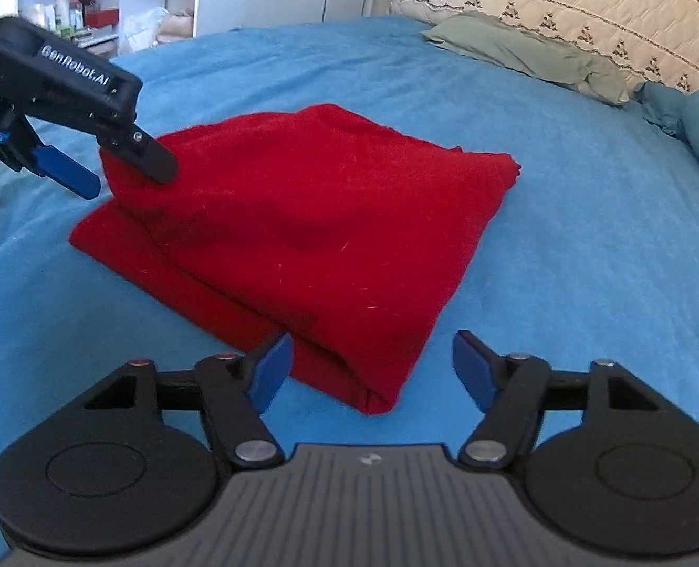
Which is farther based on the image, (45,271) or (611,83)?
(611,83)

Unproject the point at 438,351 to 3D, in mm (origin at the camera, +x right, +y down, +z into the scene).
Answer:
(48, 37, 204)

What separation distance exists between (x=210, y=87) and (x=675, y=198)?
0.759m

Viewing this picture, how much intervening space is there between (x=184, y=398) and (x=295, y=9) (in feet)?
4.484

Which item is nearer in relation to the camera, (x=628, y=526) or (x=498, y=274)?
(x=628, y=526)

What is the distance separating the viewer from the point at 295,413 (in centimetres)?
16.7

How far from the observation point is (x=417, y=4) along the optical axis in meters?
1.234

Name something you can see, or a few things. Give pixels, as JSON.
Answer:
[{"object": "folded cloth", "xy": [312, 232]}]

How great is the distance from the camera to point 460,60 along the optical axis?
898 millimetres

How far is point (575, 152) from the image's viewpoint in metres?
0.519

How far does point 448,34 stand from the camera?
993 millimetres

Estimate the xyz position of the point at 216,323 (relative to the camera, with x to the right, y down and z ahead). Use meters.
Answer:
(-0.068, 0.021, 0.192)

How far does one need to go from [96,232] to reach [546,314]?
299 millimetres

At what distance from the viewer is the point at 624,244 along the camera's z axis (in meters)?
0.328

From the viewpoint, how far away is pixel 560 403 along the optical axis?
0.263 ft

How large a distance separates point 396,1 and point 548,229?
1438mm

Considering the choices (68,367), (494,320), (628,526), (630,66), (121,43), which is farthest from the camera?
(630,66)

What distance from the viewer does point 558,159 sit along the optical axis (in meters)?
0.475
